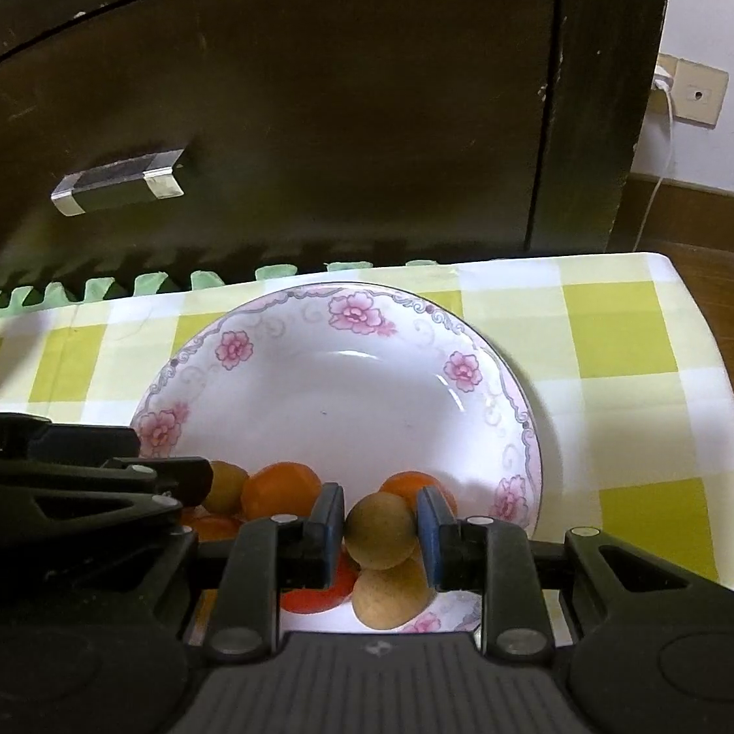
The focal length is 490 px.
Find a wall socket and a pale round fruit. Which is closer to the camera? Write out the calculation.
Wall socket: pixel (698, 91), depth ≈ 44.7 cm
Pale round fruit: pixel (379, 527), depth ≈ 13.5 cm
Compare the depths: 13.5 < 44.7
Closer to the camera: pale round fruit
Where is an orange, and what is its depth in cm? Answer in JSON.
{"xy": [281, 488], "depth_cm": 18.5}
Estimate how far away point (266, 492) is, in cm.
18.5
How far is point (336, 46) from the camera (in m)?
0.17
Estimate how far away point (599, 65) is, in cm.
16.0
